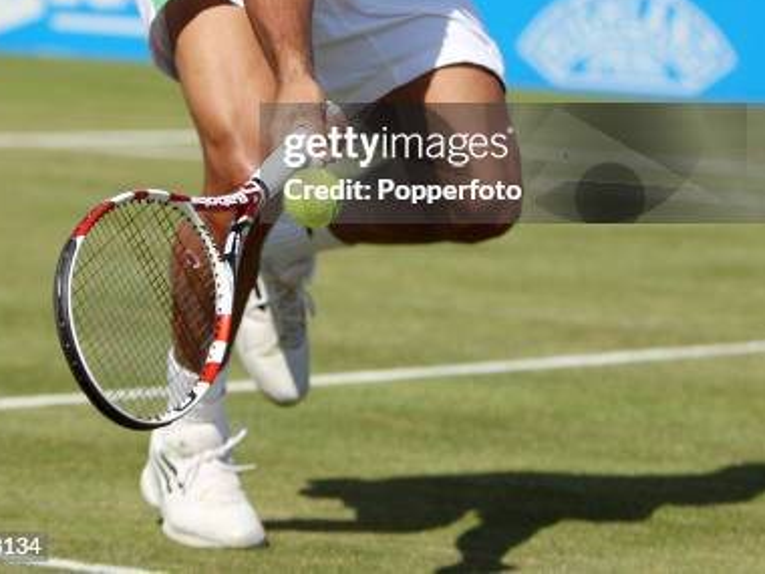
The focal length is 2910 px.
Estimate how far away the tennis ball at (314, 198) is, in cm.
540.6
